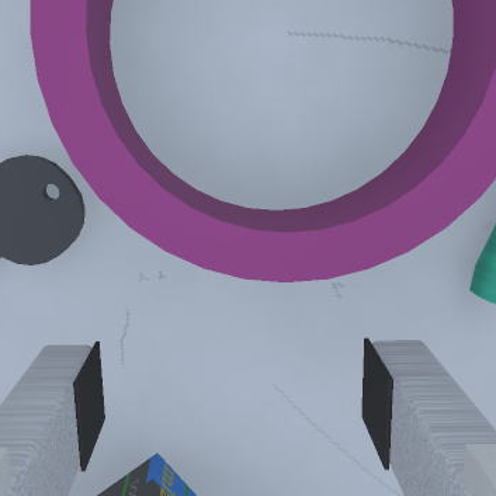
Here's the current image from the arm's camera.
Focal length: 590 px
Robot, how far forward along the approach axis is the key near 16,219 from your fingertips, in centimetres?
1.9 cm.
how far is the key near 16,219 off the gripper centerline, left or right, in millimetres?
51 mm left.
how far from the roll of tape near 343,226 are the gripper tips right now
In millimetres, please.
40 mm.
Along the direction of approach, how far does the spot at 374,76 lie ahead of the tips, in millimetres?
22 mm.
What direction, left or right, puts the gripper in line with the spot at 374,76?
Right.
